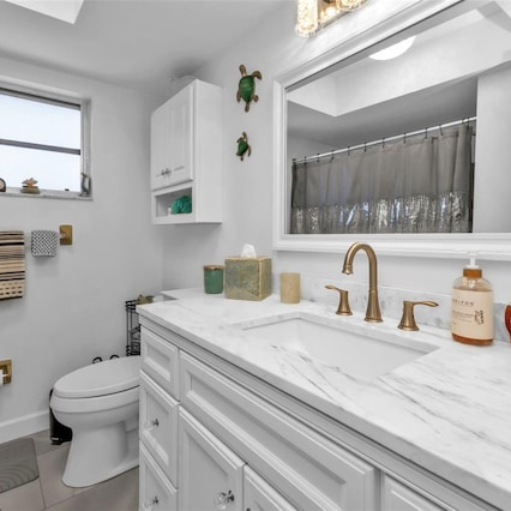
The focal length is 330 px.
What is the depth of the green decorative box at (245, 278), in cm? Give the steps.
Edge pixels: (224, 278), (272, 278)
Physical size ~ 20.6 cm
Apparent size = 272 - 224 = 48 px
Distance from the camera = focal length * physical size / apparent size = 330 * 20.6 / 48 = 141.6 cm
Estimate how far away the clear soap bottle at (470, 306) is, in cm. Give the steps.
Edge pixels: (472, 256), (472, 344)
Physical size ~ 21.3 cm
Apparent size = 344 - 256 = 88 px
Distance from the camera = focal length * physical size / apparent size = 330 * 21.3 / 88 = 79.9 cm
